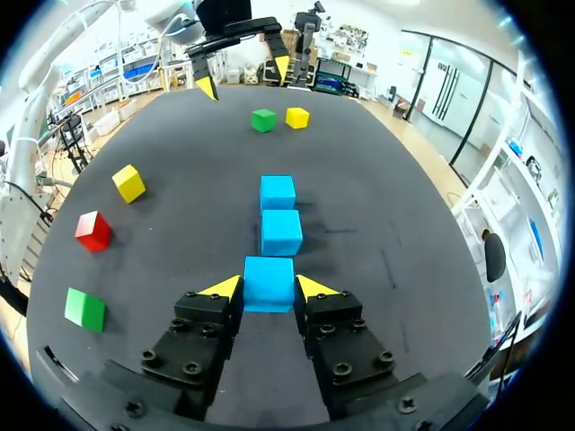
Question: How far off is the blue cube at (268,283) from whoever took this picture?
a) 58 mm
b) 99 mm
Answer: b

Question: How far back from the lens is pixel (255,233)?
a) 17 mm
b) 37 mm
c) 175 mm
d) 81 mm
Answer: c

Question: From the camera's point of view, is pixel (413,154) or pixel (365,192) farther away?
a) pixel (413,154)
b) pixel (365,192)
Answer: a

